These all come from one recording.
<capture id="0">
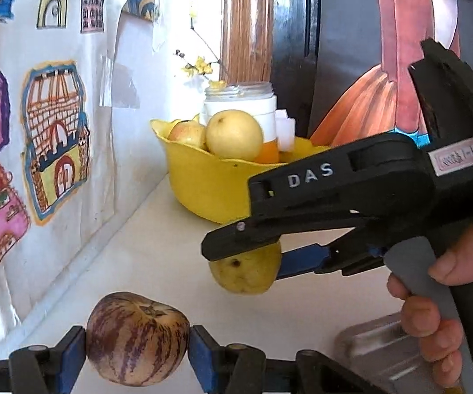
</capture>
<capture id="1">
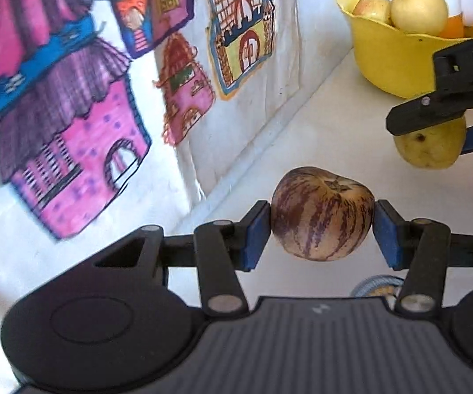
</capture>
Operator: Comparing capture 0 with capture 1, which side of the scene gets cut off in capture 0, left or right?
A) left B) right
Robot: A
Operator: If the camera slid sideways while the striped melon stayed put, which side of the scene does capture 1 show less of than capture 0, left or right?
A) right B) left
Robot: A
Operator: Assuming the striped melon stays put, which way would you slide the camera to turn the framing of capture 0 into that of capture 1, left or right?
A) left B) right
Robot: A
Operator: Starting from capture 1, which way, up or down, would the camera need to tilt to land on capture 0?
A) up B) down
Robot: A
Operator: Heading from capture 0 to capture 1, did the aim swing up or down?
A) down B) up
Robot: A
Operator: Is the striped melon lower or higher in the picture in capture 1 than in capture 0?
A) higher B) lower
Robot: A
